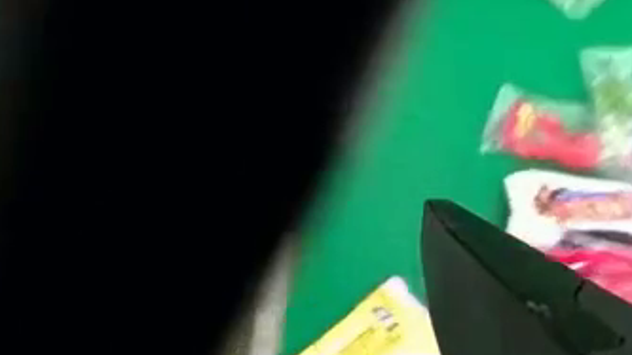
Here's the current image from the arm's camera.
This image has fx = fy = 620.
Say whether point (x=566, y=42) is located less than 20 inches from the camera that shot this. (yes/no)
yes
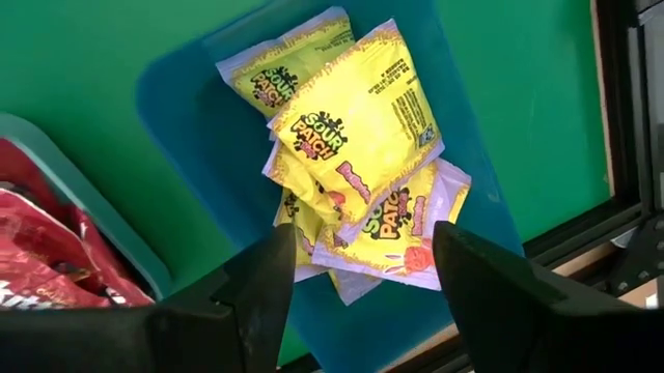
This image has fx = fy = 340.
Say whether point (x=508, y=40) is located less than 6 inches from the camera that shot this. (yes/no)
no
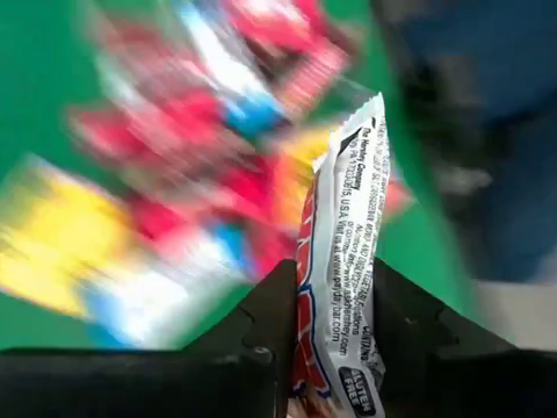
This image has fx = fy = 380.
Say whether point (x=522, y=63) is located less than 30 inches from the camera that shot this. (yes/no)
yes
